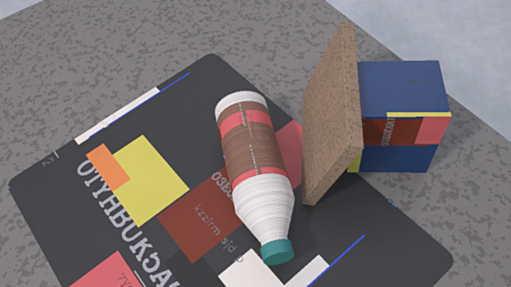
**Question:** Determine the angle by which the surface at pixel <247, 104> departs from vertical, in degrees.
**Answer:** About 76°.

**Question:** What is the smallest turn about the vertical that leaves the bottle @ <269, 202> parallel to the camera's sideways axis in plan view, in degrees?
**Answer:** About 78°.

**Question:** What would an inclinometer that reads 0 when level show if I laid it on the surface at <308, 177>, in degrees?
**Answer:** About 70°.

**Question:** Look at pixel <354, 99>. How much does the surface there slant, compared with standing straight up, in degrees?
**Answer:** About 70°.

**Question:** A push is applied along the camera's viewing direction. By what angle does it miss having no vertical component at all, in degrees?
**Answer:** About 55°.

